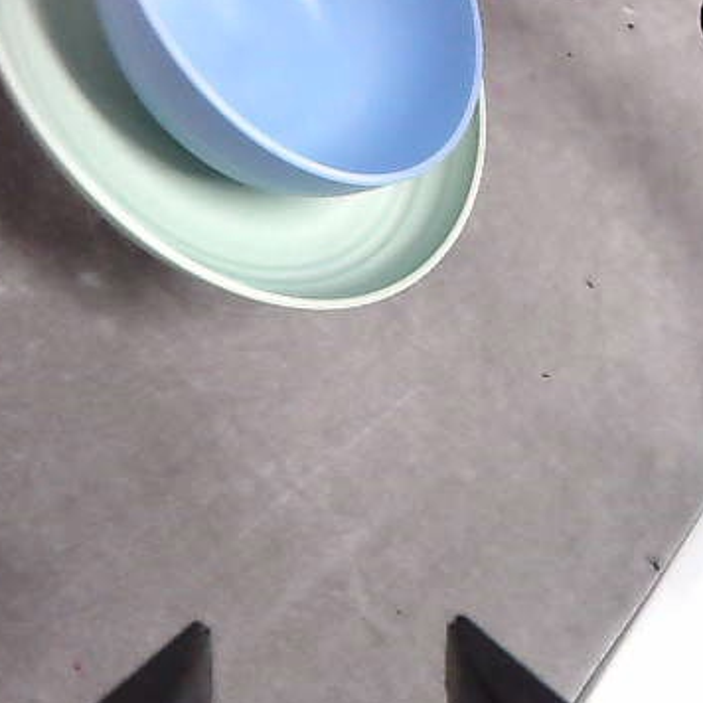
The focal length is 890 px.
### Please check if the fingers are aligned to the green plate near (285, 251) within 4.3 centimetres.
Yes

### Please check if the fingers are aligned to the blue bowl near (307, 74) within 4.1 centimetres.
No

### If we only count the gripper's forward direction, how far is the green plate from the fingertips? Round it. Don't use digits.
Twenty-six centimetres

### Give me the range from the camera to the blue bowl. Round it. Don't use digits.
Thirty-eight centimetres

